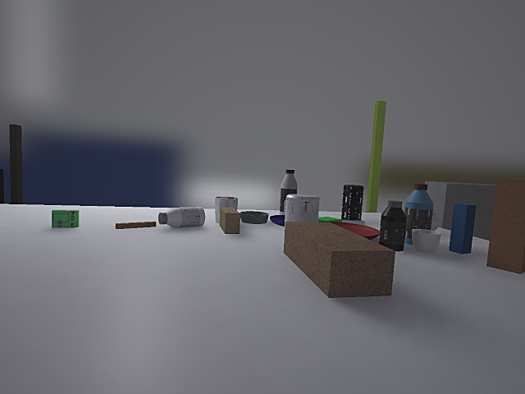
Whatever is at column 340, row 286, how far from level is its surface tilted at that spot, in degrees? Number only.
90
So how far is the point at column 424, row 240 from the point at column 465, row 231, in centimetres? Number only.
9.7
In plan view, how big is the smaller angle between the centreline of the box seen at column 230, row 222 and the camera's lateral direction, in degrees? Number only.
75
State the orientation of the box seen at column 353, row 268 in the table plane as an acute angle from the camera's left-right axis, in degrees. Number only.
78
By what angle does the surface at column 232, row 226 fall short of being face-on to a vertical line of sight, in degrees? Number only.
90
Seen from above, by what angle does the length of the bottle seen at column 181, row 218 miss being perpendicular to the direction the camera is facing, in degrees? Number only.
37
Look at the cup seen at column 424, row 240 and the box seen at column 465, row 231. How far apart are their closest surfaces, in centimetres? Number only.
3.4
